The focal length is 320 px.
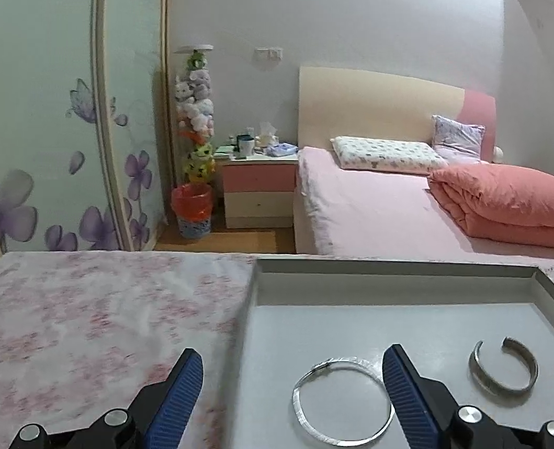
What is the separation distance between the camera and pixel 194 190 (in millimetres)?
2010

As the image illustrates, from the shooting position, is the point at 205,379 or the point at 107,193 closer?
the point at 205,379

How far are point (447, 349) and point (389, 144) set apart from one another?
6.162ft

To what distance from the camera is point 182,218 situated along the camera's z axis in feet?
6.307

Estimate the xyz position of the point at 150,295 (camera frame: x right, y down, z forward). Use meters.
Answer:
(-0.126, 0.067, 0.298)

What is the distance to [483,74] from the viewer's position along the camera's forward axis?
6.194 ft

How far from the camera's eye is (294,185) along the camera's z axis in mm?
1942

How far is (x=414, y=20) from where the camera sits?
1773 millimetres

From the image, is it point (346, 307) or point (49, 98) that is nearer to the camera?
point (346, 307)

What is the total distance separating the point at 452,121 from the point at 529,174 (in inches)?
37.85

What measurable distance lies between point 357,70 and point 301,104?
44.3 cm

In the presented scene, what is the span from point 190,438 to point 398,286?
22.7cm

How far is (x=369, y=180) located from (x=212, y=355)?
1484mm

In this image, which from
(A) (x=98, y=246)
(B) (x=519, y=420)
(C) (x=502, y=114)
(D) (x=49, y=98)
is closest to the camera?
(B) (x=519, y=420)

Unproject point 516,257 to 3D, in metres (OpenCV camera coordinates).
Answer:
(0.892, 0.090, 0.961)

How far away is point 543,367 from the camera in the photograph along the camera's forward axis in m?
0.192

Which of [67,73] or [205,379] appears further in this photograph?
[67,73]

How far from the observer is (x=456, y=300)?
0.283 meters

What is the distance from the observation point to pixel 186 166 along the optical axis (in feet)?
6.753

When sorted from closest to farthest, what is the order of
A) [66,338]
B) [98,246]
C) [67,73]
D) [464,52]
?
[66,338], [67,73], [98,246], [464,52]

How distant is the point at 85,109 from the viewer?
3.705 feet

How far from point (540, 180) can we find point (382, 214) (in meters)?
0.759

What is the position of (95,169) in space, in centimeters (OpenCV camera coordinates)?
(-80.1, -26.6, 126.0)
